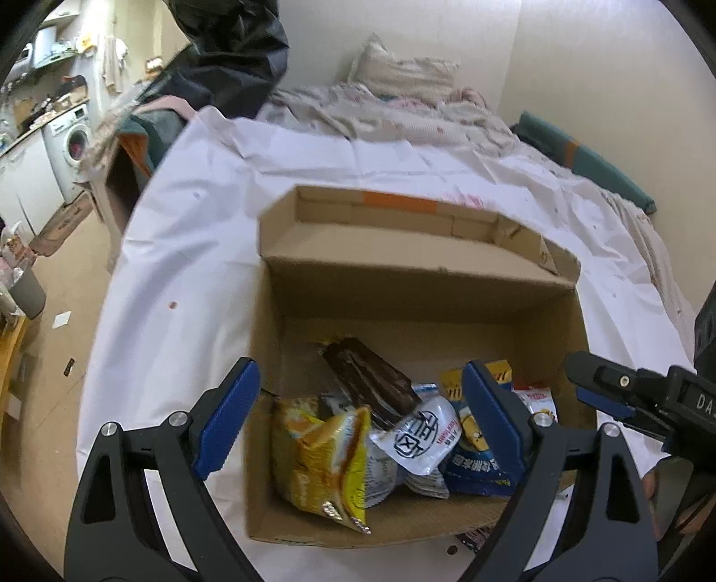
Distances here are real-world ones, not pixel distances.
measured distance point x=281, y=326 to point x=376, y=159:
55.6 centimetres
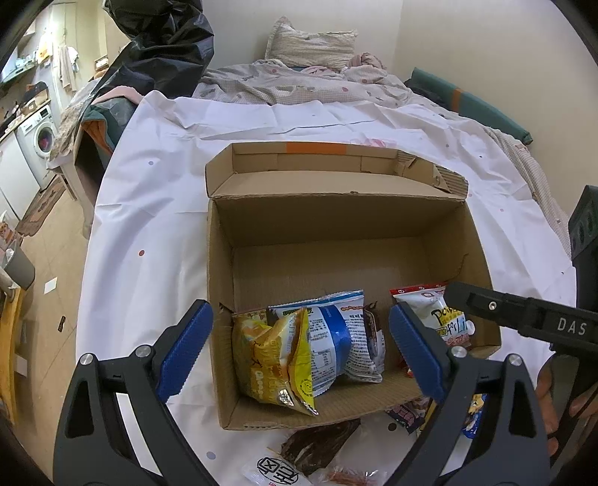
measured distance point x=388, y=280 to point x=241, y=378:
21.0 centimetres
